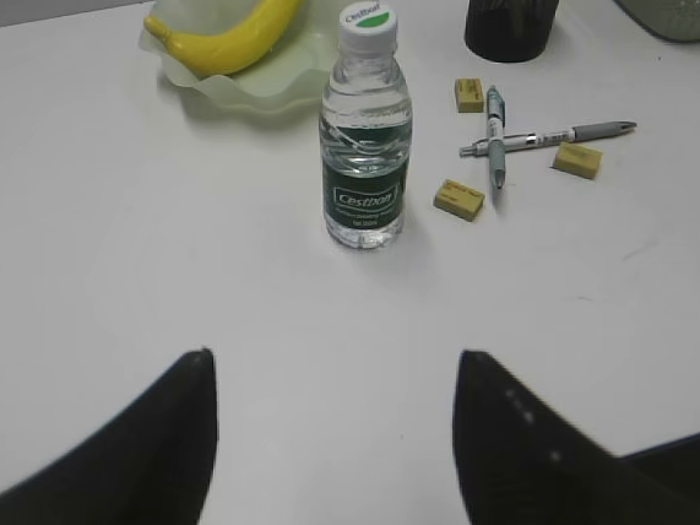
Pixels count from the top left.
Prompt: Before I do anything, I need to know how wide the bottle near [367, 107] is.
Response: 2 in.

